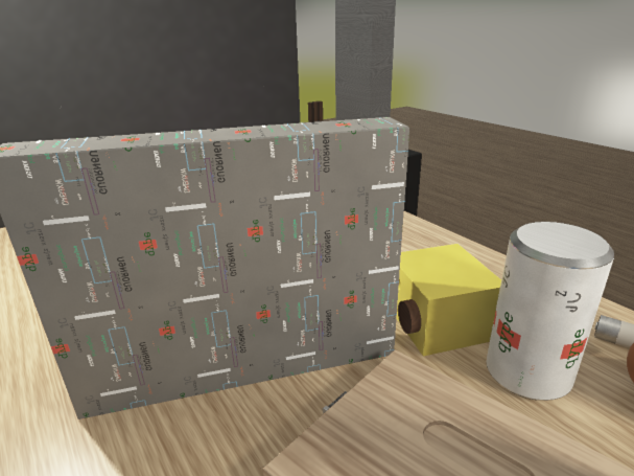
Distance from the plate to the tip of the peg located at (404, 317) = 0.9cm
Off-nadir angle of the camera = 64°
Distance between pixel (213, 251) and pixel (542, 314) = 22.6cm
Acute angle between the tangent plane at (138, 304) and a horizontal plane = 90°
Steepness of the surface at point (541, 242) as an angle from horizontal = 0°
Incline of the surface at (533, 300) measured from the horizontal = 90°
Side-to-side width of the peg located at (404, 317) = 2.9cm
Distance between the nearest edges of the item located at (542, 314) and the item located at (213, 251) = 7.6cm
